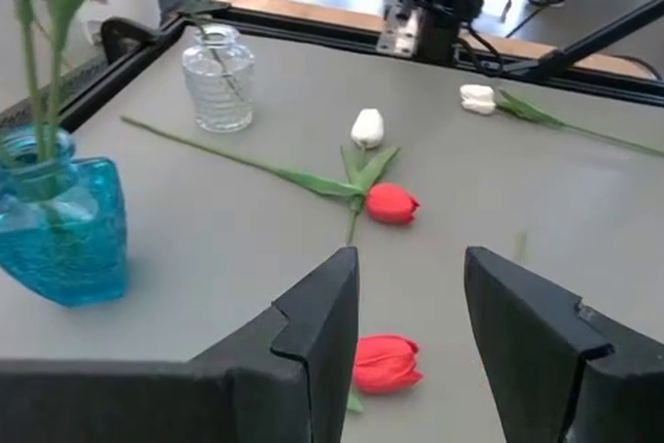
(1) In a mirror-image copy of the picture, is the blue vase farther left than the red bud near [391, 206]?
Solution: no
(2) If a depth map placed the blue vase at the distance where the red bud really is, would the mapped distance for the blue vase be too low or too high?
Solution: too high
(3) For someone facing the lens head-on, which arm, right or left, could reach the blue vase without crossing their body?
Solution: right
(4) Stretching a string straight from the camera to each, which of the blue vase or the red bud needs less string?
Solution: the blue vase
